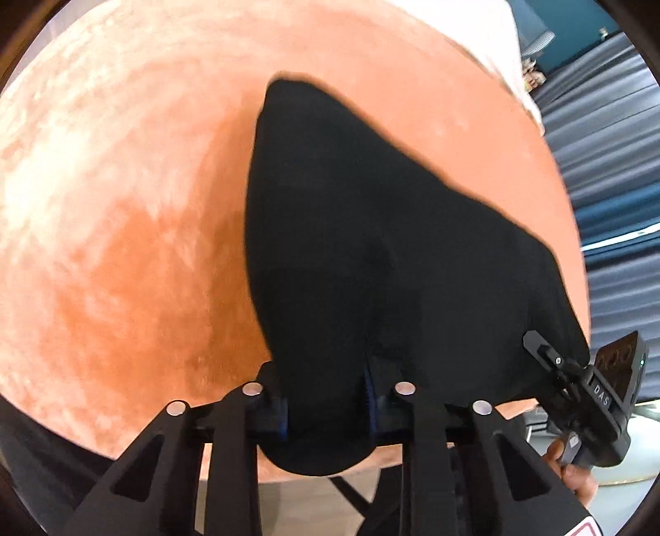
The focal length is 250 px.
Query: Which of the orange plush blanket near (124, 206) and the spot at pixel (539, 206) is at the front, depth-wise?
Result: The orange plush blanket near (124, 206), by the look of it.
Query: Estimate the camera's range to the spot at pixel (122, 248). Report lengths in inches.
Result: 4.4 in, roughly.
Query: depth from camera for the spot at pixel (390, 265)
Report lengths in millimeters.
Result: The depth is 171 mm.
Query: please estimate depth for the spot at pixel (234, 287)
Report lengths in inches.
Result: Maybe 5.5 in.
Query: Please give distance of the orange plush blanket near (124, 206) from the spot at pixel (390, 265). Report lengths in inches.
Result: The distance is about 7.3 in.
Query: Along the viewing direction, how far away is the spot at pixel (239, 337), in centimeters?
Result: 13.5 cm, roughly.
